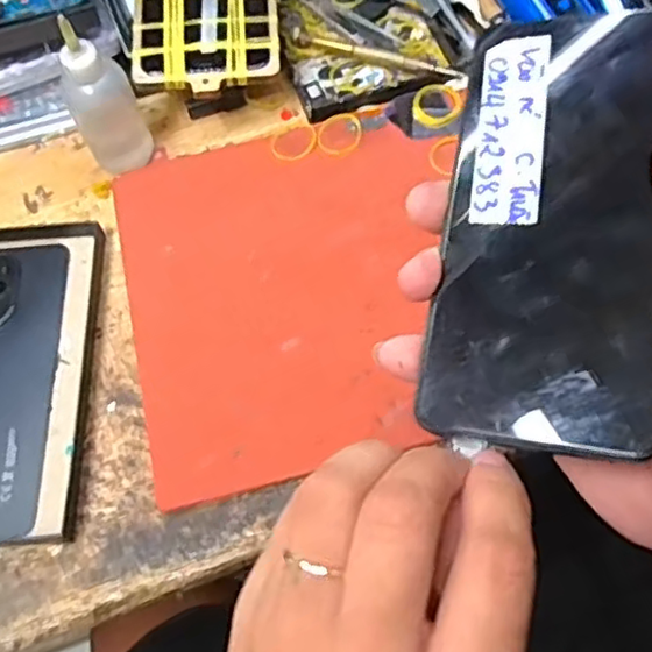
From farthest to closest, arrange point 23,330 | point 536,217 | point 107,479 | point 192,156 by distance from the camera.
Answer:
point 192,156, point 23,330, point 107,479, point 536,217

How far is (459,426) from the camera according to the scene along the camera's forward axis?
252mm

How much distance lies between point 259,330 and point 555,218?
0.580 feet

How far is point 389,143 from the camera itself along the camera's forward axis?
17.28 inches

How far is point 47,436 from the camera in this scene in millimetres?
374

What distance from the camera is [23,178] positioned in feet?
1.467

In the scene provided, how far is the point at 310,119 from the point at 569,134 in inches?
8.30

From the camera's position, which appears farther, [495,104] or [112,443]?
[112,443]

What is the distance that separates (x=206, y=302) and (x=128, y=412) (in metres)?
0.070

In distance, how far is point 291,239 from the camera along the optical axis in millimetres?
414

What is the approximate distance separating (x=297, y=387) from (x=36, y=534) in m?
0.140

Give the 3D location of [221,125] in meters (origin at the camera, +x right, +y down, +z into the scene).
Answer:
(-0.064, -0.124, 0.457)

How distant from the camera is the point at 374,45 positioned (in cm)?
47.2

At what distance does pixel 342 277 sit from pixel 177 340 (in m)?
0.093

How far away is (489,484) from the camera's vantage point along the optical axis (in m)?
0.225

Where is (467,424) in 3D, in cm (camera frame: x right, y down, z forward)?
(4.6, 3.2, 25.1)

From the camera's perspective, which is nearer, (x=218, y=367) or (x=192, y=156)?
(x=218, y=367)

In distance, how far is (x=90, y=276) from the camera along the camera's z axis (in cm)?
41.0

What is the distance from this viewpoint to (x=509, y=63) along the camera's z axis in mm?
287

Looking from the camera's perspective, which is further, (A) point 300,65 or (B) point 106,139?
(A) point 300,65

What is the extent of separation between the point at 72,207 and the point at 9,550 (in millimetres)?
192

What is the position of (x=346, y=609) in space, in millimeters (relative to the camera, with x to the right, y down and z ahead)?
(5, 72, 198)

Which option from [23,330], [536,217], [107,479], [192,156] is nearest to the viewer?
[536,217]
